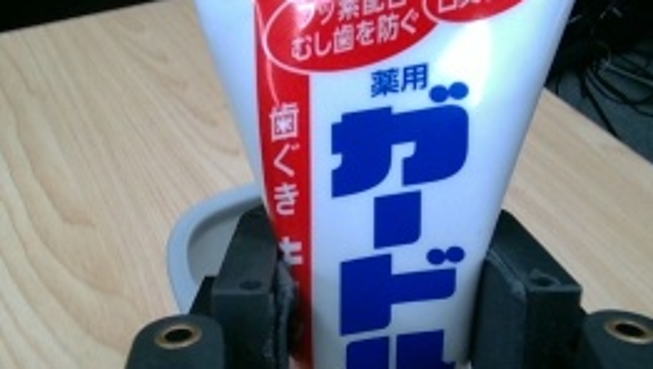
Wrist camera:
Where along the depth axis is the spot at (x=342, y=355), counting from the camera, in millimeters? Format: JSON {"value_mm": 83}
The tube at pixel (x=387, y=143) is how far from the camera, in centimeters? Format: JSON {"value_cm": 7.2}
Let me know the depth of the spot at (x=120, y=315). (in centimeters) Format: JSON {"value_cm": 26.0}
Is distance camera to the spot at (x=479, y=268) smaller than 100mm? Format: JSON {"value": true}
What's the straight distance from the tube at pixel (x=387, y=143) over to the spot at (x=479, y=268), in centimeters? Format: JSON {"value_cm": 2.6}
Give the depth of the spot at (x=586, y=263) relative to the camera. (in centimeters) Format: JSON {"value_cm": 30.8}
